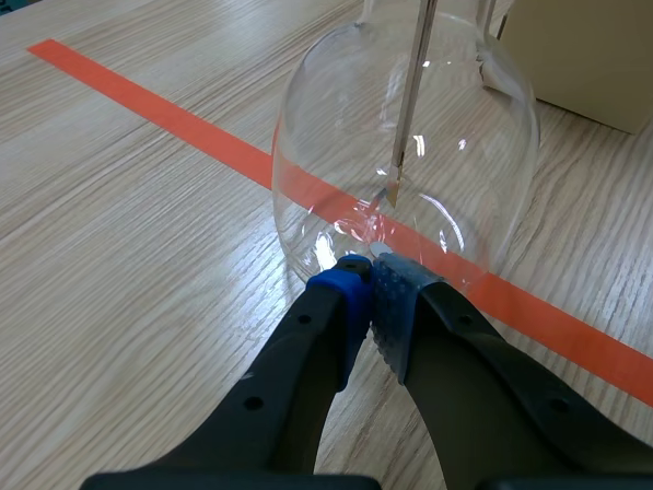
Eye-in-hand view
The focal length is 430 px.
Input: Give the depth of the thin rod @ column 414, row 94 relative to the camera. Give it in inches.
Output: 4.6 inches
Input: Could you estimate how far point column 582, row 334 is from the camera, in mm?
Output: 169 millimeters
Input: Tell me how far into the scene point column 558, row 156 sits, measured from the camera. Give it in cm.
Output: 23.6 centimeters
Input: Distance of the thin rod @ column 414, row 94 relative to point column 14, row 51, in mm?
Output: 318 millimeters
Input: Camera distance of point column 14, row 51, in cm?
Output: 30.5 centimeters
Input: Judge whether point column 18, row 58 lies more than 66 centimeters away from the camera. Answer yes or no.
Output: no
